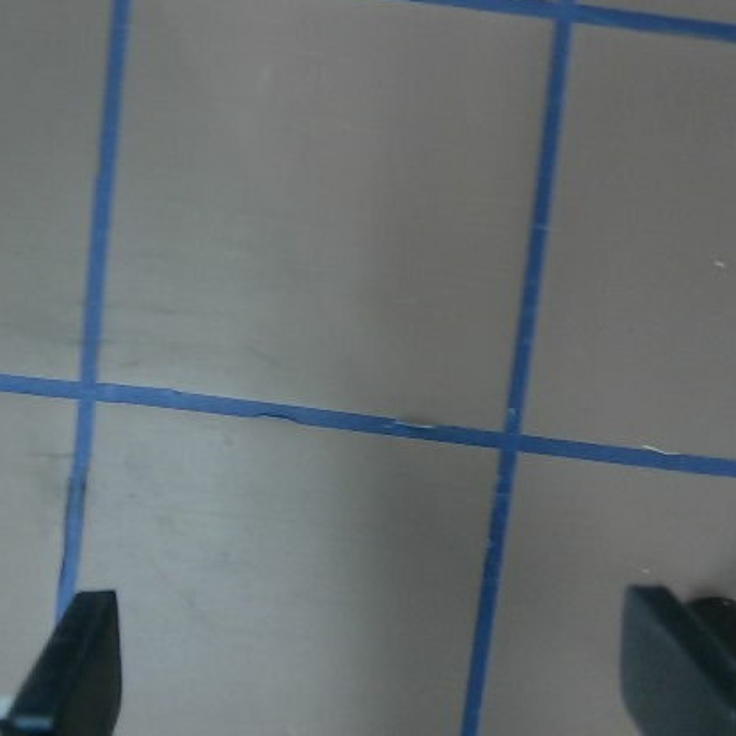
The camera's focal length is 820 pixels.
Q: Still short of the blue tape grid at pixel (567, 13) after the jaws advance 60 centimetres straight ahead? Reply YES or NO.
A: NO.
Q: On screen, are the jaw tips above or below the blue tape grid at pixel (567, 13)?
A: Below.
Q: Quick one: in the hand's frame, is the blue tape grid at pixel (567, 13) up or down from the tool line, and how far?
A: Up by 18.8 centimetres.
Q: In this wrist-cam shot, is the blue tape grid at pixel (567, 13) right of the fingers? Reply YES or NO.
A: YES.
